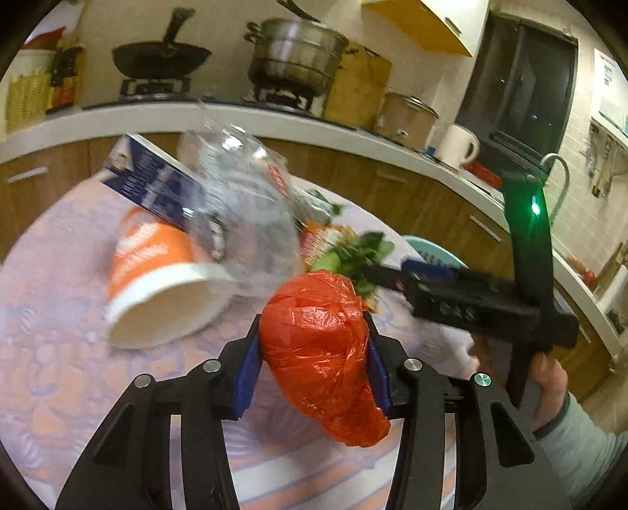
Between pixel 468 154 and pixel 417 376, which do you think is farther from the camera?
pixel 468 154

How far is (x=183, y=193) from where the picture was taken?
142 mm

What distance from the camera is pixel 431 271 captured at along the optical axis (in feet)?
0.729

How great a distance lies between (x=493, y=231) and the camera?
64.0cm

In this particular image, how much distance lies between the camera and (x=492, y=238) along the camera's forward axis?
2.118 feet

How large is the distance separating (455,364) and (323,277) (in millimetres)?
193

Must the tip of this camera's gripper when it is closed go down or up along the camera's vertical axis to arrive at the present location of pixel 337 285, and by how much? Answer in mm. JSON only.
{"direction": "up", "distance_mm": 22}

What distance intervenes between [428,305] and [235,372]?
11.1 centimetres

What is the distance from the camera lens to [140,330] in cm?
11.8

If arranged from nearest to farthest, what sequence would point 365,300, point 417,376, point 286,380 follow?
point 417,376
point 286,380
point 365,300

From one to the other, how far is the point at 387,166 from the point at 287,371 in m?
0.697

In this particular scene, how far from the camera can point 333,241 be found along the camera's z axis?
0.223 meters

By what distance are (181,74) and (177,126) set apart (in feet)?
1.086

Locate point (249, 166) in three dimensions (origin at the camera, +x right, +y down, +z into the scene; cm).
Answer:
(-5.1, -7.5, 17.7)

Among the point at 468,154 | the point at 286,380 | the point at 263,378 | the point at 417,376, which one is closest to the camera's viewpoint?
the point at 417,376

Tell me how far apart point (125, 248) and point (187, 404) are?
0.135 metres

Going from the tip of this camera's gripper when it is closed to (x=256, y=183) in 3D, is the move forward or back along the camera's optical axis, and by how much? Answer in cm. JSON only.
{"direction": "forward", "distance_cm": 4.2}

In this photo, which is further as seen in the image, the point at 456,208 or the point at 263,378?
the point at 456,208

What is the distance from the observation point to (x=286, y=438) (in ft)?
0.390

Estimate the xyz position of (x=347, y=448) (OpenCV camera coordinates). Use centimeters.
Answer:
(2.2, 12.4, 12.2)

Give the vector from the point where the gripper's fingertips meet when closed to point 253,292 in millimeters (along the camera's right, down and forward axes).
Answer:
(-42, -12, 34)

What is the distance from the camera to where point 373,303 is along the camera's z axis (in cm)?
23.5

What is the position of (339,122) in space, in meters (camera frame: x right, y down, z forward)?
(0.077, -0.411, 0.636)

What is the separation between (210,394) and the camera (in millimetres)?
63

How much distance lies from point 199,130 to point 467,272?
267 millimetres

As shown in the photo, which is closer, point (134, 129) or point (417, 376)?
point (417, 376)

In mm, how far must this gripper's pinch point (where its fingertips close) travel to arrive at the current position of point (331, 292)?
25
